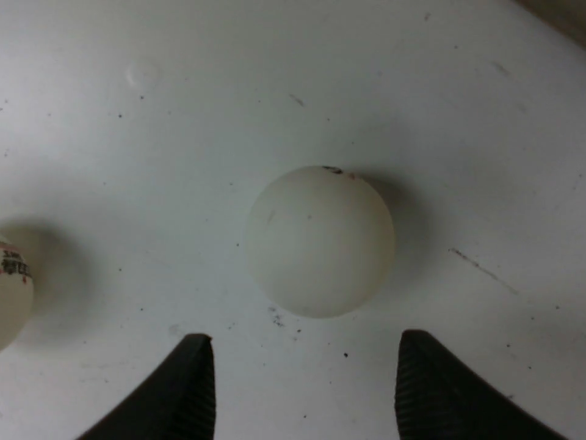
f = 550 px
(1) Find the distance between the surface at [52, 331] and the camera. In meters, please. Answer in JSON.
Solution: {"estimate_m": 0.178}
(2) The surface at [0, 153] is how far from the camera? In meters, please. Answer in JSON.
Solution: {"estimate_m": 0.172}
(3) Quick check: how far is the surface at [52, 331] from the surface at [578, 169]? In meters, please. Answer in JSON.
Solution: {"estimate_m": 0.170}
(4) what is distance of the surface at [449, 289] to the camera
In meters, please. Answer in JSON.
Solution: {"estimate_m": 0.170}
